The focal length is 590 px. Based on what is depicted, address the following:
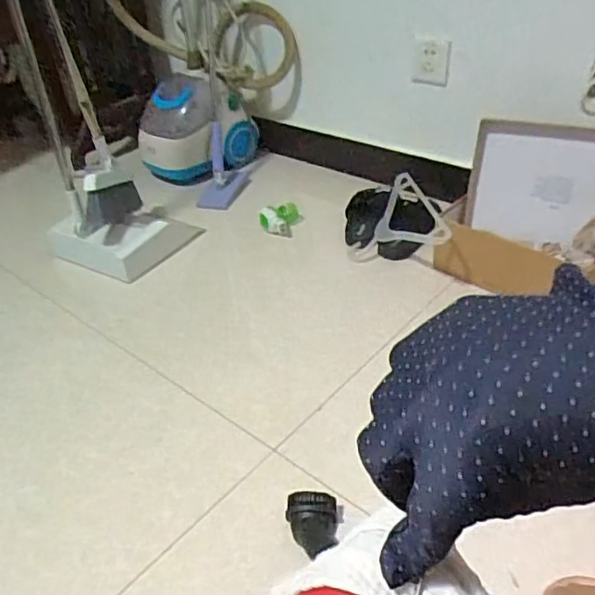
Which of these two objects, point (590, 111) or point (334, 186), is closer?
point (590, 111)

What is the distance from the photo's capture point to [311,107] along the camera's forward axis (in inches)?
65.05

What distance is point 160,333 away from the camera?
1.14m

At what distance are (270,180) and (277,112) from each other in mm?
200

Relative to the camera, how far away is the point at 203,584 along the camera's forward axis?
28.92 inches

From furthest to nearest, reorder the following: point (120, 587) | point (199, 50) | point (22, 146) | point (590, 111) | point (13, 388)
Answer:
1. point (22, 146)
2. point (199, 50)
3. point (590, 111)
4. point (13, 388)
5. point (120, 587)

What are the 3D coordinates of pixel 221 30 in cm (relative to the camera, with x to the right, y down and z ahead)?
(-20.0, -70.4, 156.5)

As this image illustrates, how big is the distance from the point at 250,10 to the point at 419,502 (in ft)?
5.08

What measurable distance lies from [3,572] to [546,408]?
0.79m

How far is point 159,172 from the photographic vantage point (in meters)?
1.67

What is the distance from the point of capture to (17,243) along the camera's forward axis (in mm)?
1420

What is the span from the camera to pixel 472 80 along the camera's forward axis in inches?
57.06

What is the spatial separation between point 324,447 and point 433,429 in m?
0.71

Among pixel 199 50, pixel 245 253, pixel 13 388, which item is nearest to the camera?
pixel 13 388

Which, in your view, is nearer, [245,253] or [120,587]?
[120,587]

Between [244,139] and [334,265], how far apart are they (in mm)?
605

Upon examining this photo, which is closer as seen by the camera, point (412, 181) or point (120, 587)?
point (120, 587)

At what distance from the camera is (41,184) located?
162.3cm

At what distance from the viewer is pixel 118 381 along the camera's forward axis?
1.04 m

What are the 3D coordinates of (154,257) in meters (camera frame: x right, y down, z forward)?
(-0.321, -0.089, 1.328)

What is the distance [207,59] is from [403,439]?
1616mm

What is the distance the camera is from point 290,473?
859mm

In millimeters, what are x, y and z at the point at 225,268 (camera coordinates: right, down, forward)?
(-158, -62, 1298)
